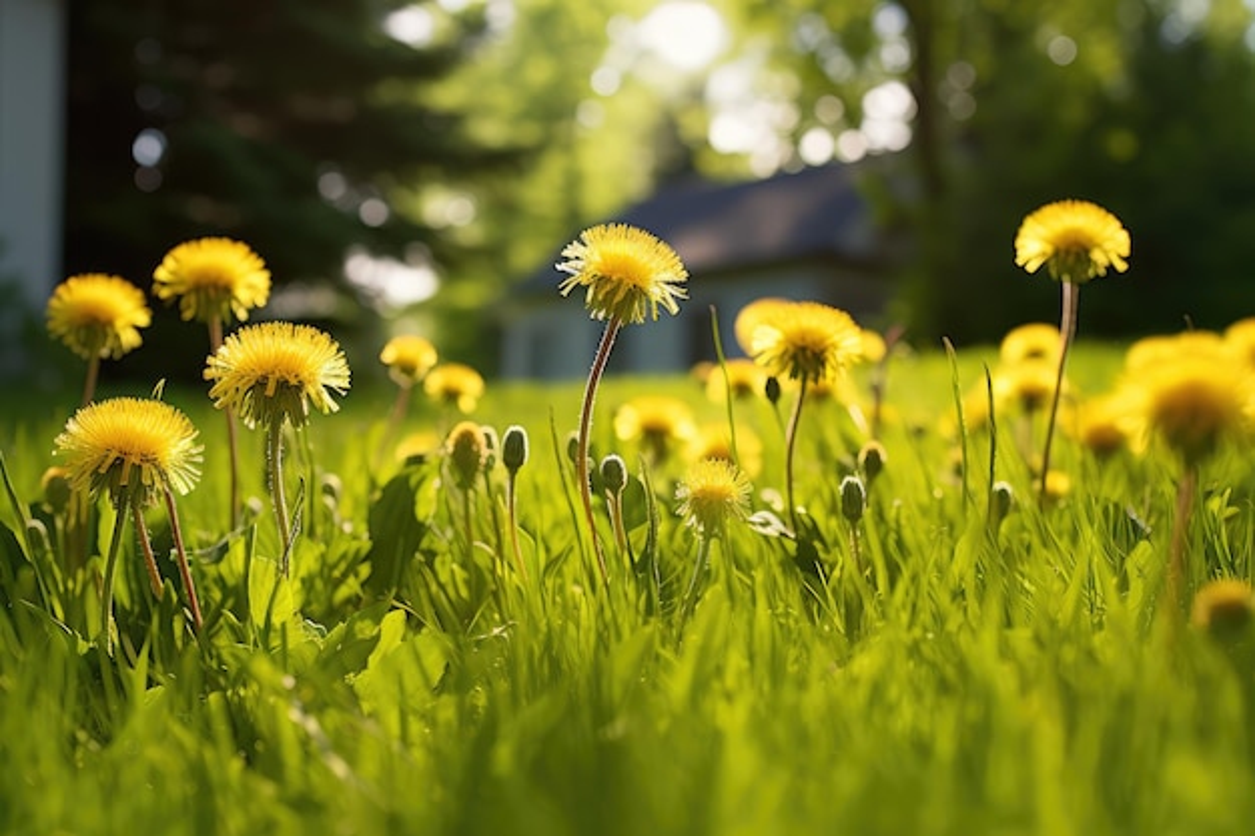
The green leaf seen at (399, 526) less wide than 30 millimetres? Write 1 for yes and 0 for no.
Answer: 1
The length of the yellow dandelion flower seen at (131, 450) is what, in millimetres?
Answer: 38 millimetres
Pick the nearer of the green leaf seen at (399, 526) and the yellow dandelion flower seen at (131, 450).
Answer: the yellow dandelion flower
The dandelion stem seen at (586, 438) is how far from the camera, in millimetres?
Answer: 524 millimetres
